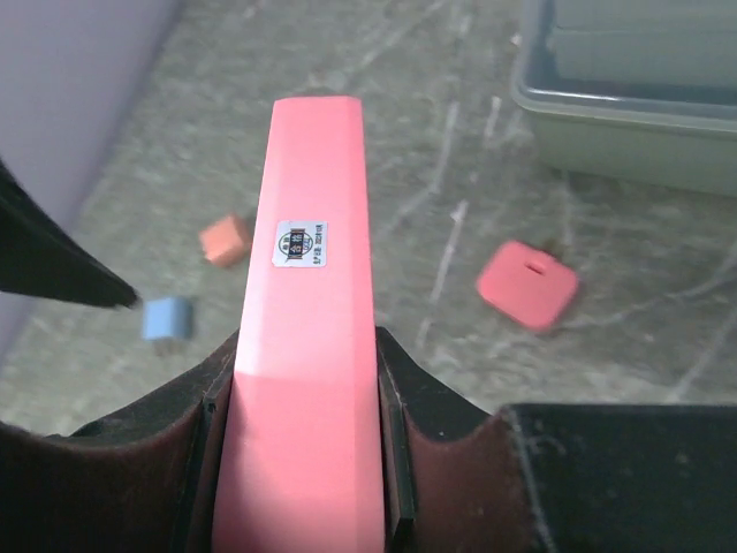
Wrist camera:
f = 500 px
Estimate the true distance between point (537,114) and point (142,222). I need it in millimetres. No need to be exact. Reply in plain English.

Somewhere around 471mm.

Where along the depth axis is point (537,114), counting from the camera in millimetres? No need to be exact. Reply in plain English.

Approximately 350mm.

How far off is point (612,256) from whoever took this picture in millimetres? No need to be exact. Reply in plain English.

Point (612,256) sits about 402mm away.

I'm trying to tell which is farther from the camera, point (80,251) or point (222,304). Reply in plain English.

Point (222,304), I'd say.

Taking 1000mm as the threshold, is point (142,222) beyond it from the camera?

nope

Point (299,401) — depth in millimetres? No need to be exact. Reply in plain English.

104mm from the camera.

